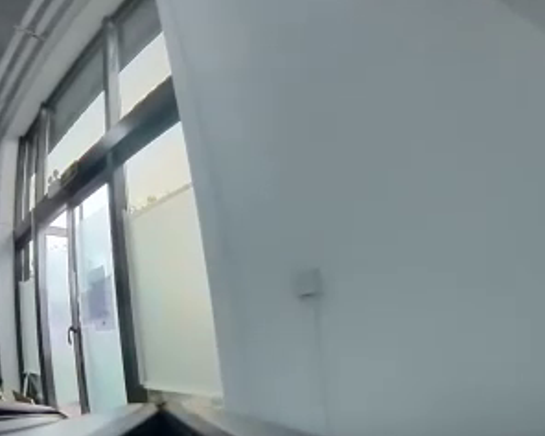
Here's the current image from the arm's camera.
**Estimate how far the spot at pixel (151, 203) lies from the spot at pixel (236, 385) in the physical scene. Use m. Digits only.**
1.3

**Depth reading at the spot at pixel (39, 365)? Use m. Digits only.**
2.0

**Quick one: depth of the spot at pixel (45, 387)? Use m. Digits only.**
1.9

